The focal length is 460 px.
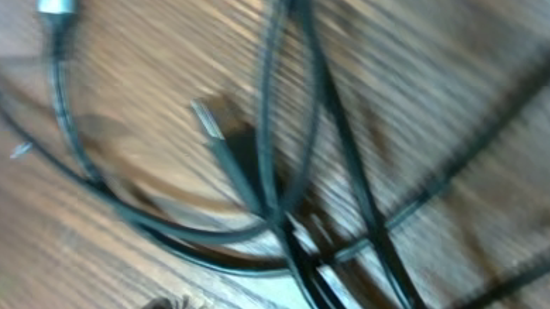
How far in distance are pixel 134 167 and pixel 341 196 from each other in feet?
0.262

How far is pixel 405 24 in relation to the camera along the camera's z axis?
0.120 metres

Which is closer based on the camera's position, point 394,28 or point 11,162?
point 394,28

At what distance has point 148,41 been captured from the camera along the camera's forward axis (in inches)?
6.22

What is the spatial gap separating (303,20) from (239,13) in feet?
0.071

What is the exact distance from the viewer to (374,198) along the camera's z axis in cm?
13.3

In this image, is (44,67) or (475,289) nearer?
(475,289)

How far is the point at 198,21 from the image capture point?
0.148m

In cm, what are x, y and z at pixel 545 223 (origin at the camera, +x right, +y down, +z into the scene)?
(7.0, 1.8, 11.5)

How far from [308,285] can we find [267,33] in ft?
0.259

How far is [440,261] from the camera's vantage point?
12.8 centimetres

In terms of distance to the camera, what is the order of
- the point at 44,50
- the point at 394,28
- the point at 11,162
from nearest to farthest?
1. the point at 394,28
2. the point at 44,50
3. the point at 11,162

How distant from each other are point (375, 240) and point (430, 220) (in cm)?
1.7

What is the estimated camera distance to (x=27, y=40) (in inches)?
7.19

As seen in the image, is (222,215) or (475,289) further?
(222,215)

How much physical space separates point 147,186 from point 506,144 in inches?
4.77

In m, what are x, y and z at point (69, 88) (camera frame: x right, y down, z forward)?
(-0.078, -0.025, 0.178)

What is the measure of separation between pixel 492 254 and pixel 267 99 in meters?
0.079

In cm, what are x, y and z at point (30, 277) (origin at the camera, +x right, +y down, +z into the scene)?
(-11.0, 5.5, 21.1)

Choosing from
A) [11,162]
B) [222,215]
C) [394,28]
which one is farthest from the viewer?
[11,162]

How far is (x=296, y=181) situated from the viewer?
0.466 ft

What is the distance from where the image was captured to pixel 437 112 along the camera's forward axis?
0.121 m

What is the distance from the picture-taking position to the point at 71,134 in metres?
0.180
